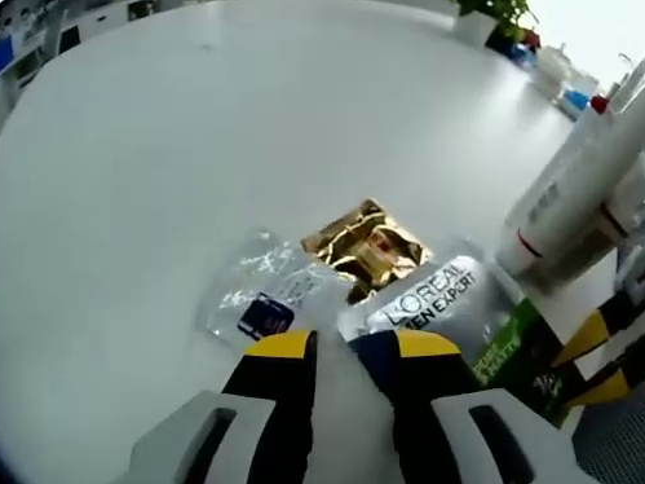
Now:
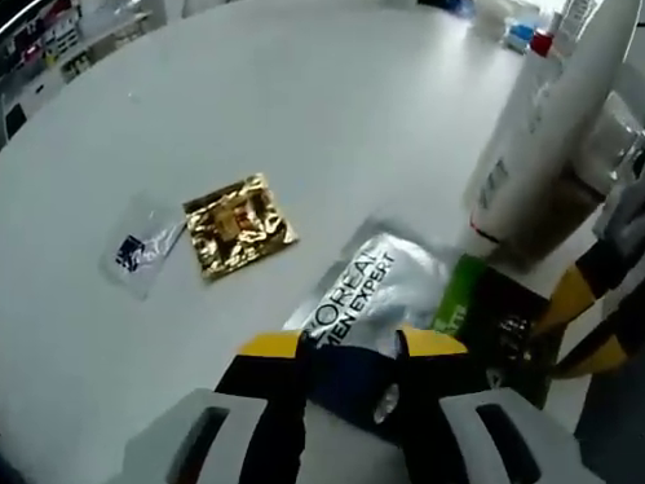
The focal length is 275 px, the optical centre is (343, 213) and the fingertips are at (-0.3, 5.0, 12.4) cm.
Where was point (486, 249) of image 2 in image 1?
[526, 262]
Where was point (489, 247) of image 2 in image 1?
[529, 261]
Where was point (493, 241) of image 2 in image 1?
[534, 254]
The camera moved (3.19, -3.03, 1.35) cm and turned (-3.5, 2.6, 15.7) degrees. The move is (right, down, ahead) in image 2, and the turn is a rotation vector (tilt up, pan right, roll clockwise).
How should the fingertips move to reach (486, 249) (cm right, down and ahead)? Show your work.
Match in image 1: (526, 262)
Lens distortion: too large to triangulate
Depth ≈ 14.1 cm
Right of the camera ≈ 8.2 cm
Down from the camera ≈ 2.1 cm
From the fingertips = (right, down, depth) - fingertips = (8.2, 2.1, 14.1) - (-0.3, 5.0, 12.4) = (8.5, -2.9, 1.7) cm
Would closing now pinch that exact spot? no
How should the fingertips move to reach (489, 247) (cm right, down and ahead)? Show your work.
Match in image 1: (529, 261)
Lens distortion: too large to triangulate
Depth ≈ 13.9 cm
Right of the camera ≈ 8.3 cm
Down from the camera ≈ 2.0 cm
From the fingertips = (right, down, depth) - fingertips = (8.3, 2.0, 13.9) - (-0.3, 5.0, 12.4) = (8.6, -3.0, 1.5) cm
Would closing now pinch that exact spot? no
